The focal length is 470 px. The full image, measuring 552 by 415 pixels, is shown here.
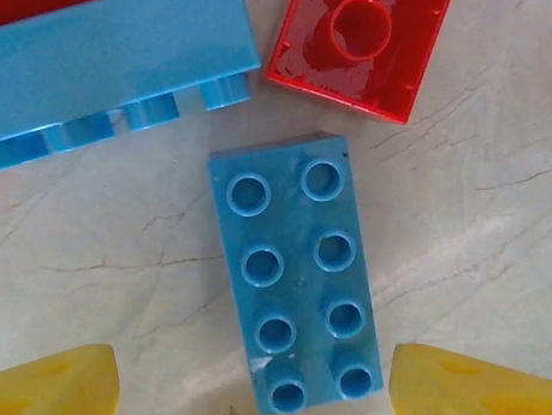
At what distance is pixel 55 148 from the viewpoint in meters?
0.09

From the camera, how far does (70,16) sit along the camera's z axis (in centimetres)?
8.0

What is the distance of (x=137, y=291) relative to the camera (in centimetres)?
12.5

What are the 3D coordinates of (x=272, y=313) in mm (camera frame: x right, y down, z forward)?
(-1, 23, 105)

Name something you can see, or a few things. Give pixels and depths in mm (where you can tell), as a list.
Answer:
- blue eight-stud plastic brick (296,273): 107 mm
- upturned red hollow brick (378,3)
- pale marbled counter (522,213): 134 mm

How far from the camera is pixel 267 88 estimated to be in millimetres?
118

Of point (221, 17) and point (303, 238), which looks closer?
point (221, 17)

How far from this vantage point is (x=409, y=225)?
0.13 meters

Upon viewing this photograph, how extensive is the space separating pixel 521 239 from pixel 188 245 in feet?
0.30

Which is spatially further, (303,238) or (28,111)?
(303,238)

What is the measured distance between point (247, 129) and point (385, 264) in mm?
53

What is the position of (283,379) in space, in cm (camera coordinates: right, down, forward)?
(0.2, 3.9, 10.8)

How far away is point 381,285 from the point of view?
133 millimetres

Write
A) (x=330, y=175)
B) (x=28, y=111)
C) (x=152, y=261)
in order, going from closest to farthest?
(x=28, y=111) → (x=330, y=175) → (x=152, y=261)

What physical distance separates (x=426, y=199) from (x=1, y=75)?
10.4 cm

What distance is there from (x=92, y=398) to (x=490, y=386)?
0.210ft

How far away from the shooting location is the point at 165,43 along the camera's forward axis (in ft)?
0.27

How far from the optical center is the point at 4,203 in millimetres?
116
